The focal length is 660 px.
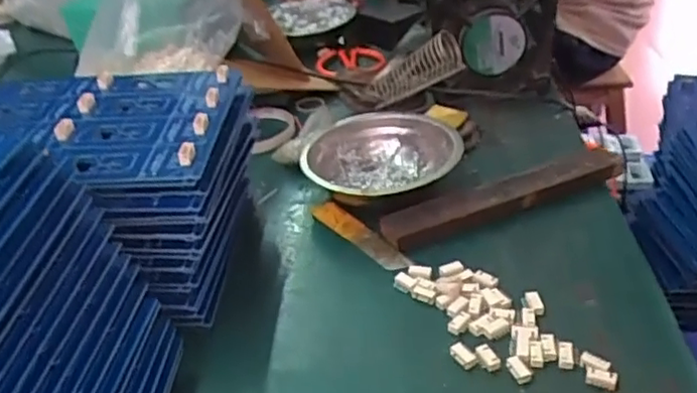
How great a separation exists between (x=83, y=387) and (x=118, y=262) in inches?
2.89

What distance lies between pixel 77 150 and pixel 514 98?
42.4cm

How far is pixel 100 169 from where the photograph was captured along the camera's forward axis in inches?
15.20

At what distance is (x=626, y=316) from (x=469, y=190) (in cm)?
15.3

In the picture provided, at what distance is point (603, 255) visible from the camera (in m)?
0.450

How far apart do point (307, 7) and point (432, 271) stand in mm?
513

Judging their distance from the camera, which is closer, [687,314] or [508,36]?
[508,36]

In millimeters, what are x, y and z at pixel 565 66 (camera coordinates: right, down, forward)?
(418, -251, 1271)

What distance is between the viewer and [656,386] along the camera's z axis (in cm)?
36.4

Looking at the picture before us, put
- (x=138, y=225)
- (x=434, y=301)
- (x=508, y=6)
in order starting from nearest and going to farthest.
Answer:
(x=138, y=225) < (x=434, y=301) < (x=508, y=6)

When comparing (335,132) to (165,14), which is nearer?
(335,132)

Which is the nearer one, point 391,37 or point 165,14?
point 165,14

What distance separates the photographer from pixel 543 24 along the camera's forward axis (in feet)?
2.108

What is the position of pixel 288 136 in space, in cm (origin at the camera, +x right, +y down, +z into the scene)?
(-5.6, -5.6, 62.1)

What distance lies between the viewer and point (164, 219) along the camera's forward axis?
0.382m

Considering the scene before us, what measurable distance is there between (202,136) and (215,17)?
11.90 inches

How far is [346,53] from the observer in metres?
0.797

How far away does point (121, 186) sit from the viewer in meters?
0.378

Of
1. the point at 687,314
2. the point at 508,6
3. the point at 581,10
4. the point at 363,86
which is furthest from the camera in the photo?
the point at 581,10

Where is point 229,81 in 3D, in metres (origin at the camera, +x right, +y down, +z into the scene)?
(-0.089, -0.086, 0.494)

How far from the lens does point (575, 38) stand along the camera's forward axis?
4.059ft

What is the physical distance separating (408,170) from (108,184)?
0.263 meters

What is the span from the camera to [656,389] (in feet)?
1.193
